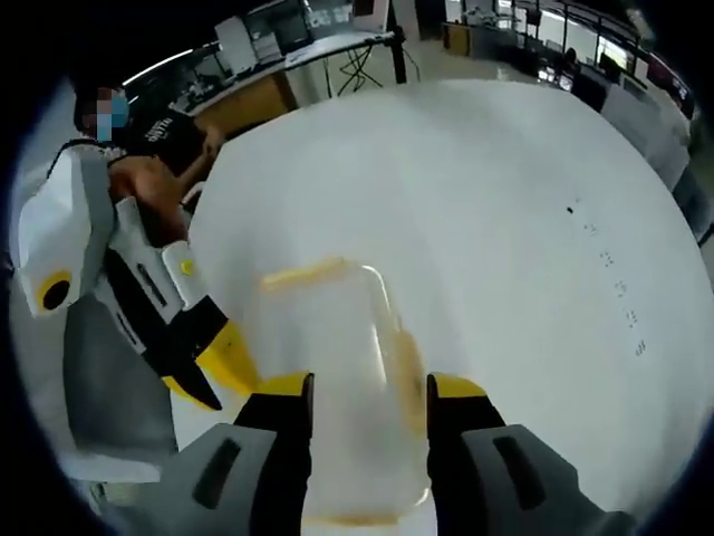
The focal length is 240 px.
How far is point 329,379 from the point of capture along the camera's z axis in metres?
0.19

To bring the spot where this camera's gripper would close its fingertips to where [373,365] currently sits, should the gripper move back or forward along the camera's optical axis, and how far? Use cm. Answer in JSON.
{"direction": "forward", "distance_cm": 6.5}

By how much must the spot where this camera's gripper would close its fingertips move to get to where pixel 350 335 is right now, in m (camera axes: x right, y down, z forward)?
(-0.025, 0.002, 0.081)

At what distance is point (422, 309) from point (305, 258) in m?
0.14

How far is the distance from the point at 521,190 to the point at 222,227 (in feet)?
1.43

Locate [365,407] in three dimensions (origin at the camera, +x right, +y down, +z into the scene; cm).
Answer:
(0.0, 11.5, 17.8)

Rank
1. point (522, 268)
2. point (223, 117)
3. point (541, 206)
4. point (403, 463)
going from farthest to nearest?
1. point (223, 117)
2. point (541, 206)
3. point (522, 268)
4. point (403, 463)

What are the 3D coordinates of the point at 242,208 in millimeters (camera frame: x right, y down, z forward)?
(-192, -100, 326)

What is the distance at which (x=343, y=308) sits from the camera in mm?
222

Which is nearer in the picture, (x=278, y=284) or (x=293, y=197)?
(x=278, y=284)

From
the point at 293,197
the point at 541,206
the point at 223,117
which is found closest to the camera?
the point at 541,206

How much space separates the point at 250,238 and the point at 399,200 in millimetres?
201

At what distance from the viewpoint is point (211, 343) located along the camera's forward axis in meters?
0.09

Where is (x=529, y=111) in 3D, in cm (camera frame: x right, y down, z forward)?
(37.5, -36.8, 34.7)

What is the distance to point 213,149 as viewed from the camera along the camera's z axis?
0.62m

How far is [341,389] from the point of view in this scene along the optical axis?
18.8cm

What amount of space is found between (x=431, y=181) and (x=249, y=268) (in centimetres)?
25.2

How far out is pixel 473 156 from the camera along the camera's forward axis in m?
0.29

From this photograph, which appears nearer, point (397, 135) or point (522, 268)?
point (522, 268)

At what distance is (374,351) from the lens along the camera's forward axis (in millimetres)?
199

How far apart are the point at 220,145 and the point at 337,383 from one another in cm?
85.5

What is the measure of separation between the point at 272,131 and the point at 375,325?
49.1cm

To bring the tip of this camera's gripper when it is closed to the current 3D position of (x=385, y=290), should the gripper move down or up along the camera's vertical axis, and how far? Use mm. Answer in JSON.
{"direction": "up", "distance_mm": 37}

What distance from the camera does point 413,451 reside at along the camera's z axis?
0.499 feet

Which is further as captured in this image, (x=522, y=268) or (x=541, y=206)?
(x=541, y=206)

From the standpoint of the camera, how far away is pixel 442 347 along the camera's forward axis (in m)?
0.19

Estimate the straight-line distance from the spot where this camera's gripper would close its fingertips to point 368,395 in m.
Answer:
0.07
